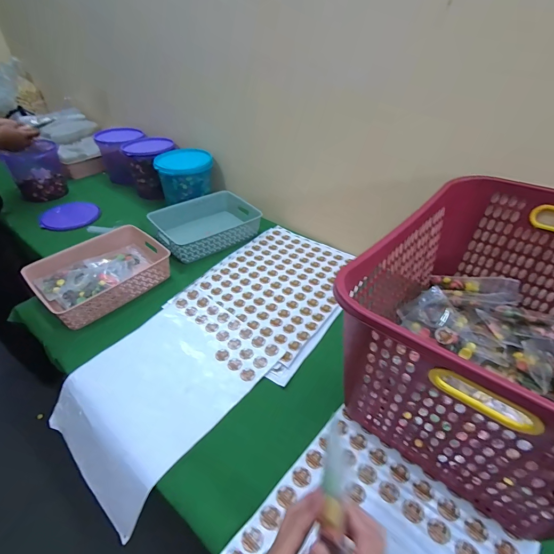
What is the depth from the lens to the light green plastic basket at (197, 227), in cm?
106.8
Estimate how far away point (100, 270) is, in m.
0.844
